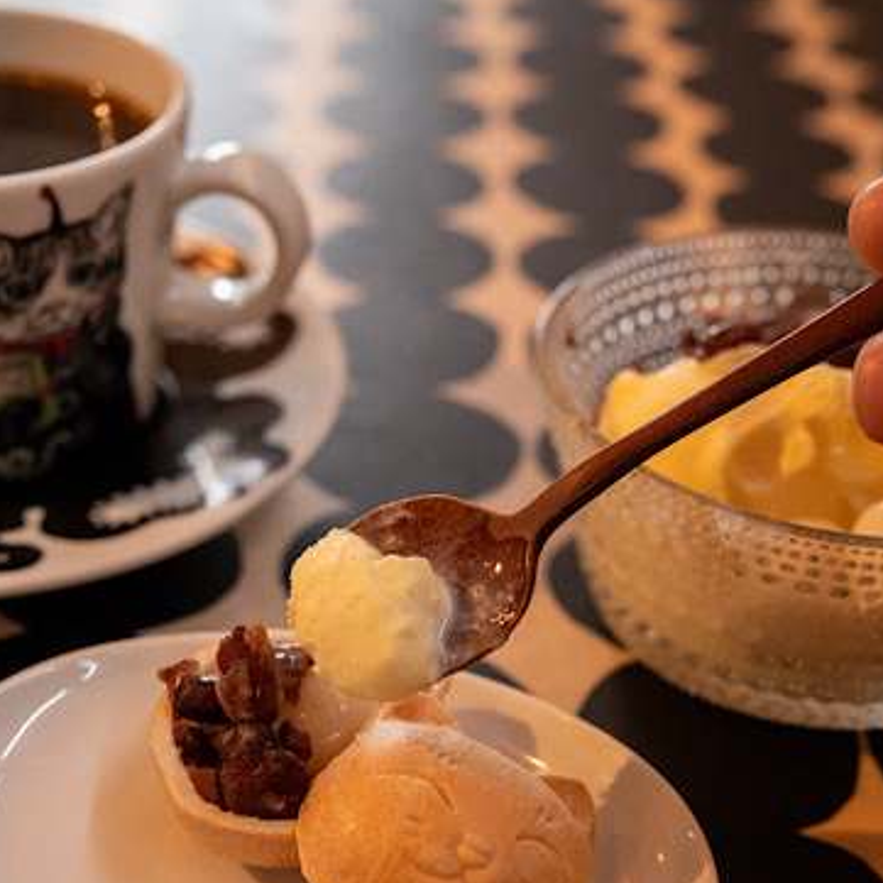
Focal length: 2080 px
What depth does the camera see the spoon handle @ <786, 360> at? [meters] 0.307 m
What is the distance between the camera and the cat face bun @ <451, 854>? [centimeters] 30.0 cm
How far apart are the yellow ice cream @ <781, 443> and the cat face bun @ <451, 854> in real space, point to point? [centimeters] 11.0 cm
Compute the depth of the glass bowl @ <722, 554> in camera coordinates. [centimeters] 34.6 cm
